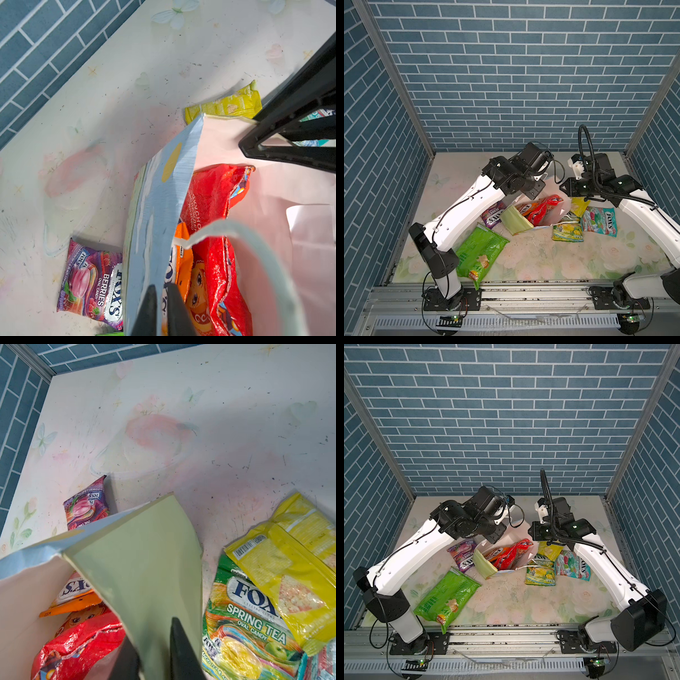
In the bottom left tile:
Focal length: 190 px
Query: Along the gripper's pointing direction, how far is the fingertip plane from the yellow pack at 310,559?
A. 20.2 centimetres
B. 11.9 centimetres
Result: B.
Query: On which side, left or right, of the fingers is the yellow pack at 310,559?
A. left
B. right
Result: B.
